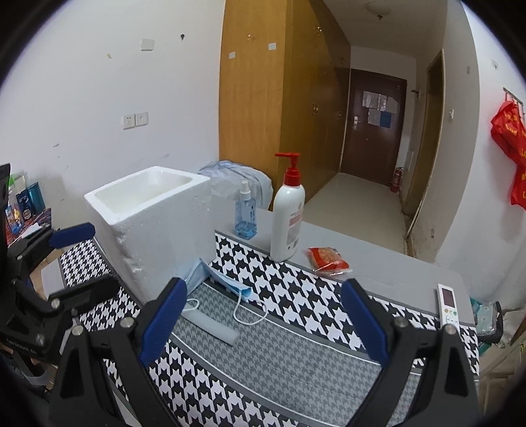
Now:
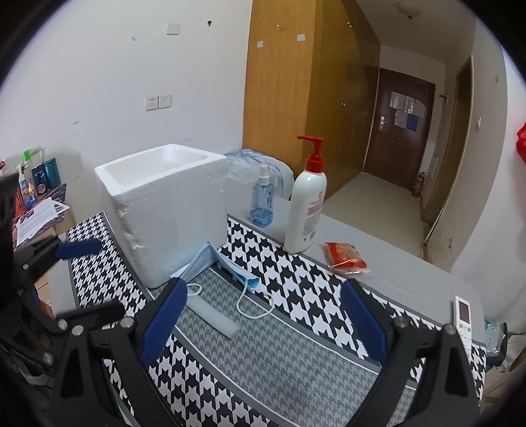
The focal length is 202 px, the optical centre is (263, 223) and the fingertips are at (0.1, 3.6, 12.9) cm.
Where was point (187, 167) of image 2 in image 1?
[176, 191]
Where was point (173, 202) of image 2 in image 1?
[166, 226]
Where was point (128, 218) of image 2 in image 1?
[126, 245]
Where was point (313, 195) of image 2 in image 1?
[293, 207]
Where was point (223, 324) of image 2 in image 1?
[223, 332]
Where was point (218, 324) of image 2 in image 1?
[219, 333]
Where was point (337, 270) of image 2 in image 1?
[321, 273]
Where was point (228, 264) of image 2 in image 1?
[221, 277]
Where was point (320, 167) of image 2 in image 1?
[298, 180]
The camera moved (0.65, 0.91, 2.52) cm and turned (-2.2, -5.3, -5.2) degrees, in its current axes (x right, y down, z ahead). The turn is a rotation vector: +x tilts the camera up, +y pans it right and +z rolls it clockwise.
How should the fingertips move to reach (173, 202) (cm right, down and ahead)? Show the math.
Same point in image 1: (166, 226)
Lens distortion: too large to triangulate
Estimated depth: about 23.8 cm
Right of the camera: about -11.4 cm
Down from the camera: about -2.6 cm
Offset = (right, down, depth) - fingertips = (-11.4, -2.6, 23.8) - (0.1, 3.6, 12.9) = (-11.5, -6.2, 10.9) cm
Would the fingertips close on that exact spot? no
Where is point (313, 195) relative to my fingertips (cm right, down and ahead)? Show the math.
Same point in image 1: (293, 207)
Lens distortion: small
With the camera's turn undone = (293, 207) rotated by (2.2, 5.3, 5.2) degrees = (314, 203)
Parallax in y = 203 - 195 = 8 px, too small to triangulate
Estimated depth: about 29.4 cm
Right of the camera: about 7.5 cm
Down from the camera: about -4.2 cm
Offset = (right, down, depth) - fingertips = (7.5, -4.2, 29.4) - (0.1, 3.6, 12.9) = (7.4, -7.8, 16.5) cm
Would the fingertips close on that exact spot? no
